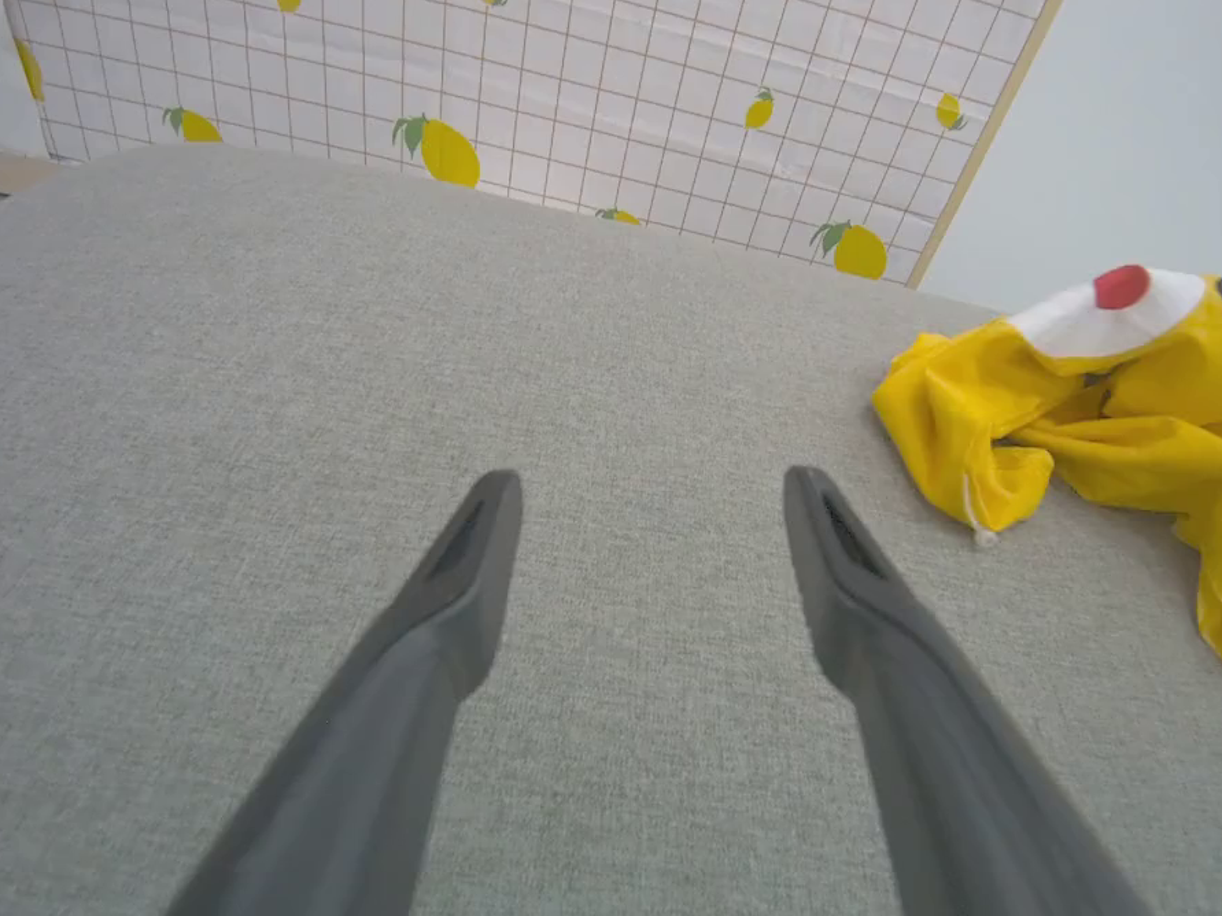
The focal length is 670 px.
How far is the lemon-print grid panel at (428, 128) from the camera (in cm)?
88.4
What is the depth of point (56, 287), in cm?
26.1
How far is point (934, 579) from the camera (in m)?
0.23
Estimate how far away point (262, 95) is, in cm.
84.7
